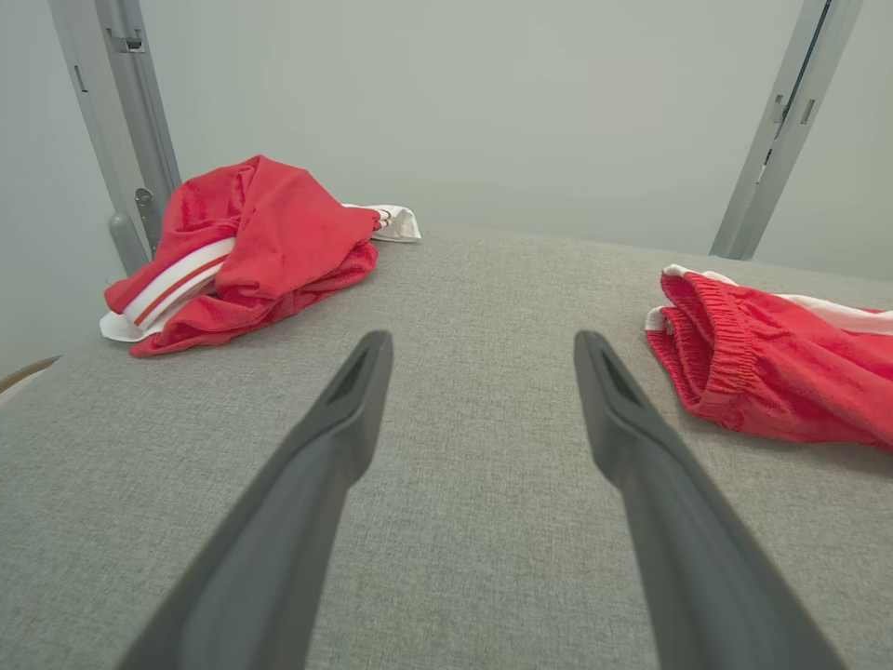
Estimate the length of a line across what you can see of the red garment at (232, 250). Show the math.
Physical span ~ 17.2 cm
Endpoints: (107, 302), (342, 206)
Span in pixels = sqrt((342 - 107)**2 + (302 - 206)**2) = 254 px
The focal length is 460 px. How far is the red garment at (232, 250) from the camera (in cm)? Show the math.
Distance = focal length * physical span / span in pixels = 460 * 17.2 / 254 = 31.1 cm
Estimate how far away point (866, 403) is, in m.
0.216
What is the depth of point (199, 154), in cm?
80.1
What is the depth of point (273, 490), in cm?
6.6
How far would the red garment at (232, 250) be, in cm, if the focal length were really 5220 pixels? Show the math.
Distance = focal length * physical span / span in pixels = 5220 * 17.2 / 254 = 353.5 cm
